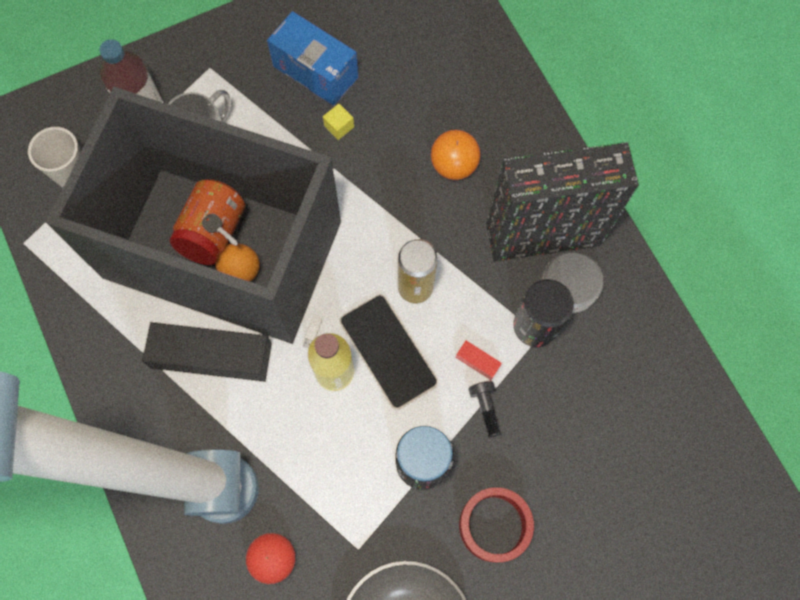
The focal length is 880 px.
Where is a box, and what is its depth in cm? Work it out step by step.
Location: (313, 58)
Opposite edges: (274, 33), (352, 83)
Size in pixels = √((352 − 274)² + (83 − 33)²) = 93 px
Physical size ≈ 13.9 cm
Distance from the camera = focal length × physical size / size in pixels = 880 × 13.9 / 93 = 131.5 cm
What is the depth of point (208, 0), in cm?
243.7
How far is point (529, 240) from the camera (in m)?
1.24
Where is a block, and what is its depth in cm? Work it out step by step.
Location: (478, 360)
Opposite edges: (460, 348), (496, 371)
Size in pixels = √((496 − 460)² + (371 − 348)²) = 43 px
Physical size ≈ 6.0 cm
Distance from the camera = focal length × physical size / size in pixels = 880 × 6.0 / 43 = 122.8 cm
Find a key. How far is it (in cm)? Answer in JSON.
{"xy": [215, 226], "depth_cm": 119.4}
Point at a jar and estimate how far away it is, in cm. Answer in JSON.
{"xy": [193, 216], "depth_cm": 120.3}
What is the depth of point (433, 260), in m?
1.17
